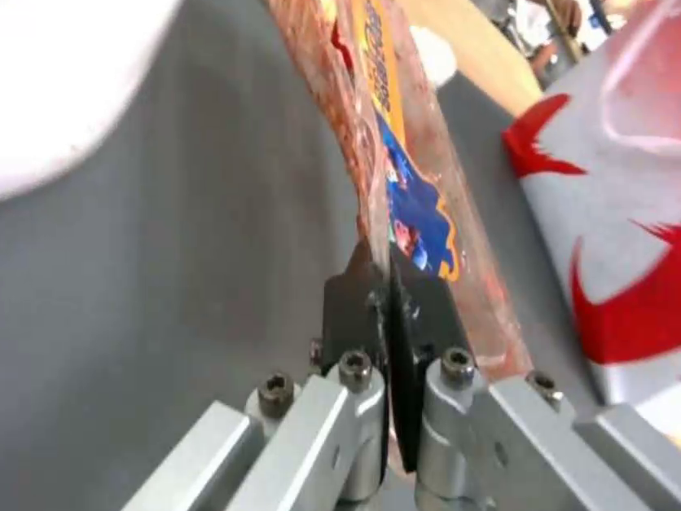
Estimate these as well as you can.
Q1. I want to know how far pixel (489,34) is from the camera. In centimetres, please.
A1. 72.4

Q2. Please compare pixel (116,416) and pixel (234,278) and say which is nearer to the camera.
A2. pixel (116,416)

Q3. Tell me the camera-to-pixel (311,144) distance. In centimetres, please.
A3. 26.2

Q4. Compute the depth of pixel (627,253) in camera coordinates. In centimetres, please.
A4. 34.4

